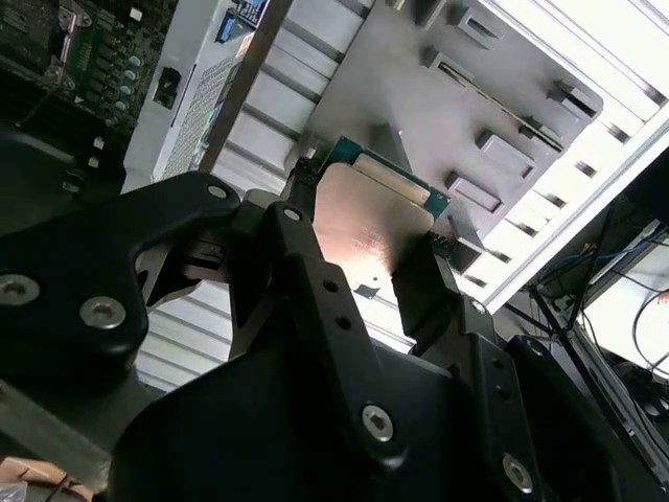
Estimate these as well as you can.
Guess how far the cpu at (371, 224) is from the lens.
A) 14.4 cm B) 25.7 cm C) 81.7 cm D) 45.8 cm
A
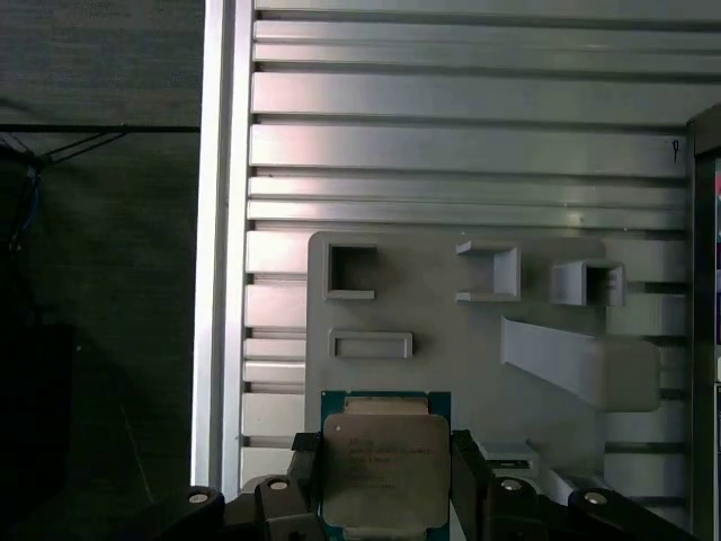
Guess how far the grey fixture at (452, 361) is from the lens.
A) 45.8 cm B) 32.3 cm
B
